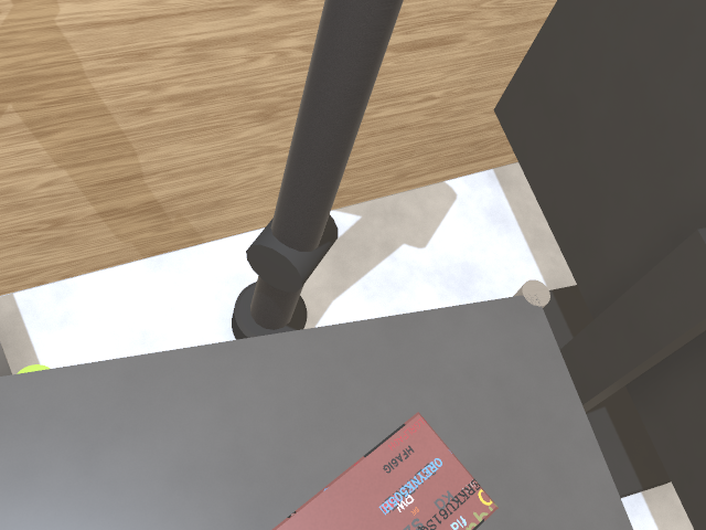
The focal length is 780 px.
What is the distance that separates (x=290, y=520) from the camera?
0.734 feet

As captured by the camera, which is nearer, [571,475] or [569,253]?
[571,475]

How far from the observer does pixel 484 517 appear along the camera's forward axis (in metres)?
0.237

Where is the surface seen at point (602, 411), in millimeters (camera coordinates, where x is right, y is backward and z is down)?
(249, -780, 146)

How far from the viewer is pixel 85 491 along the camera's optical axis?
1.277 ft

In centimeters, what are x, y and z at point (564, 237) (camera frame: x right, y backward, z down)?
(20.3, -75.1, -2.6)

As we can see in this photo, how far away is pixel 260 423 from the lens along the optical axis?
42.7cm

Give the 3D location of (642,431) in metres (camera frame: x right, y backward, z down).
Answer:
(0.288, -0.780, 0.165)

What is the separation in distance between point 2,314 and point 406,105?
0.695 meters

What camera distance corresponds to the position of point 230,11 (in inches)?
34.22

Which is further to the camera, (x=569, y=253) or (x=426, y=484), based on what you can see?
(x=569, y=253)

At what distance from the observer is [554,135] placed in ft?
2.429

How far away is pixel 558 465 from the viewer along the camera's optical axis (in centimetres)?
45.5

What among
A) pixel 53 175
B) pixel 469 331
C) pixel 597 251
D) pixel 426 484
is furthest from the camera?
pixel 53 175

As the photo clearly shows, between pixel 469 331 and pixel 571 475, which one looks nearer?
pixel 571 475

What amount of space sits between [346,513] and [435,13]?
90.2cm

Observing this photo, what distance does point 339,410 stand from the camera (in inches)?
17.36

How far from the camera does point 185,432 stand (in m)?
0.415

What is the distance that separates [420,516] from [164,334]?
0.529m

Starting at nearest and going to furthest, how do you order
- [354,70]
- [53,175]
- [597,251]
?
[354,70], [597,251], [53,175]

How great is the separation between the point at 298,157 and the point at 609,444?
45.5cm

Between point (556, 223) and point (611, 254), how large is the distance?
0.082 metres

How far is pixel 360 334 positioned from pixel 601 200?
1.067 ft
